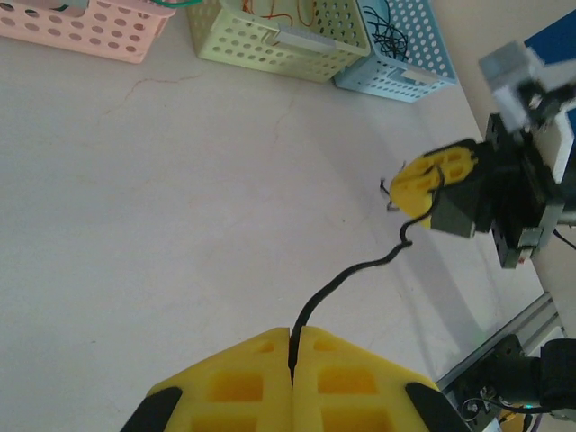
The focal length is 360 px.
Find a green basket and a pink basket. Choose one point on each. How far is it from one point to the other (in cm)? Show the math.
Green basket: at (229, 35), depth: about 35.8 cm
Pink basket: at (114, 29), depth: about 29.2 cm
Difference across the image: about 8.9 cm
Depth difference = 35.8 - 29.2 = 6.6 cm
Straight-line distance = sqrt(difference across the image^2 + depth difference^2) = sqrt(8.9^2 + 6.6^2) = 11.1 cm
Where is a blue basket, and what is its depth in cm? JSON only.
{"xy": [420, 69], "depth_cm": 49.7}
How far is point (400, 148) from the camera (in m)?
0.563
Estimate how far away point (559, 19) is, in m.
0.655
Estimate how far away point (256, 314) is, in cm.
33.8
